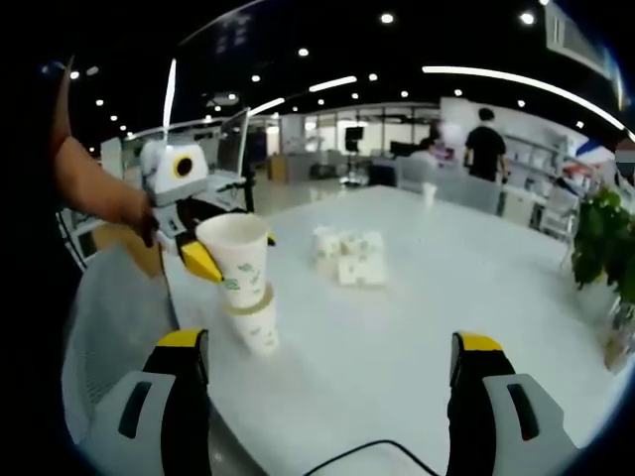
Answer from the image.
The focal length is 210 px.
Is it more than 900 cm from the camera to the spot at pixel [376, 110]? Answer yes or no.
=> no
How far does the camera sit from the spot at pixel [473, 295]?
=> 13.2 in
